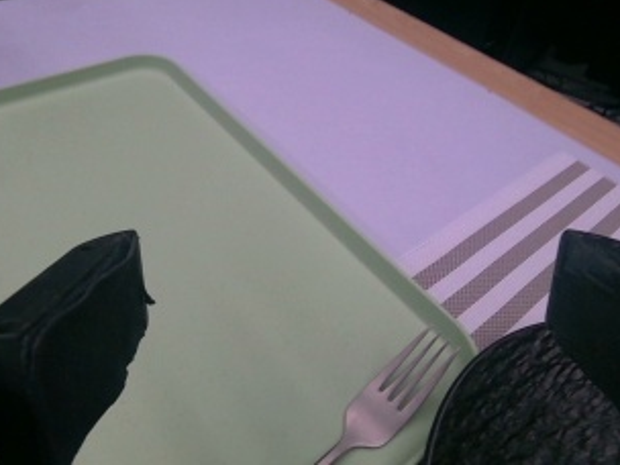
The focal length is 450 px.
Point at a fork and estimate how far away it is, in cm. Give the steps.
Pixel: (382, 408)
Opposite edges: (367, 388), (404, 425)
Size in pixels = √((404 - 367)² + (425 - 388)²) = 52 px
Real size ≈ 2.3 cm
Depth = focal length × real size / size in pixels = 450 × 2.3 / 52 = 19.9 cm
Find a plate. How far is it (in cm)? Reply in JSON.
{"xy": [535, 412], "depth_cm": 20.1}
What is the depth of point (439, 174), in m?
0.331
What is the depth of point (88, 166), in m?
0.306
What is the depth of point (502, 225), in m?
0.299
